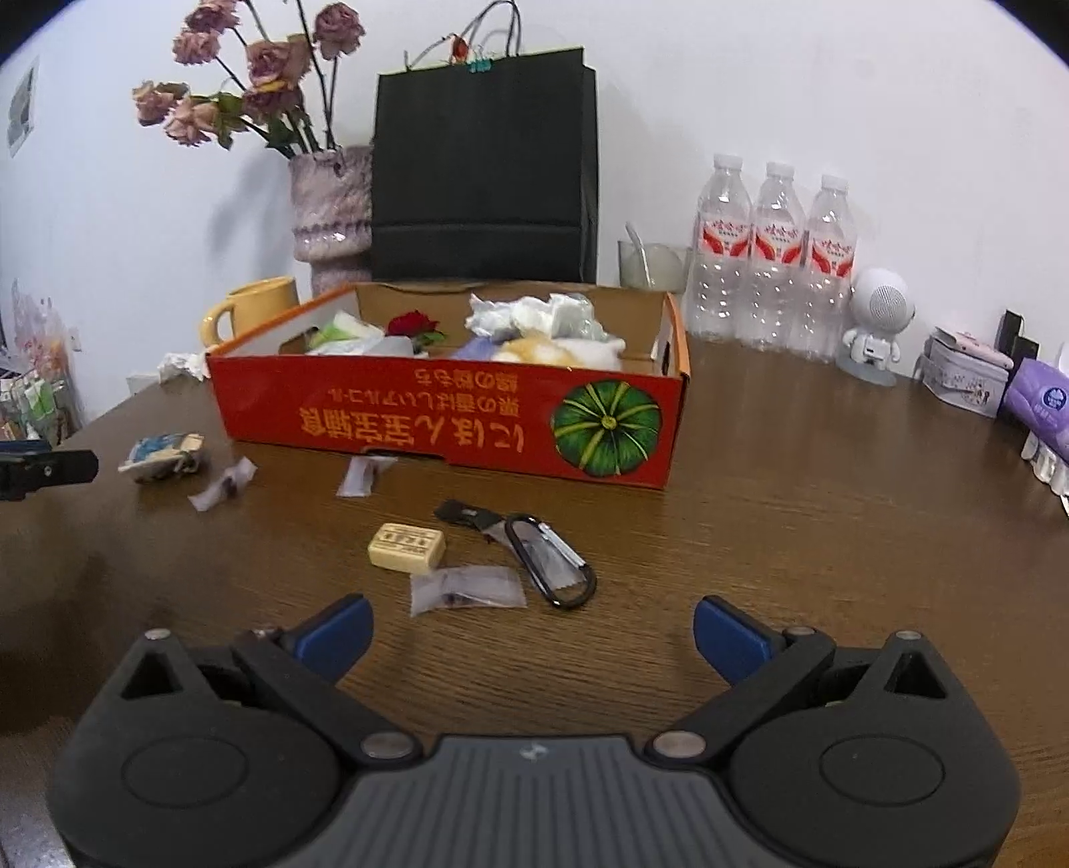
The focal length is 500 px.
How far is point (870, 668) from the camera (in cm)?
6.7
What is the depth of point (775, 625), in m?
0.196
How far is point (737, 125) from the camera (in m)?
0.434
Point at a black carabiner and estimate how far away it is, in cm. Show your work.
Position in the image: (540, 525)
Edge pixels: (505, 519), (587, 601)
Apparent size = √((587 - 505)² + (601 - 519)²) = 116 px
Real size ≈ 5.4 cm
Depth = focal length × real size / apparent size = 500 × 5.4 / 116 = 23.3 cm
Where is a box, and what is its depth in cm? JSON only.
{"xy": [573, 423], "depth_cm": 26.8}
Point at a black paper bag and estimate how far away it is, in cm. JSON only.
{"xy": [484, 170], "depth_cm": 45.1}
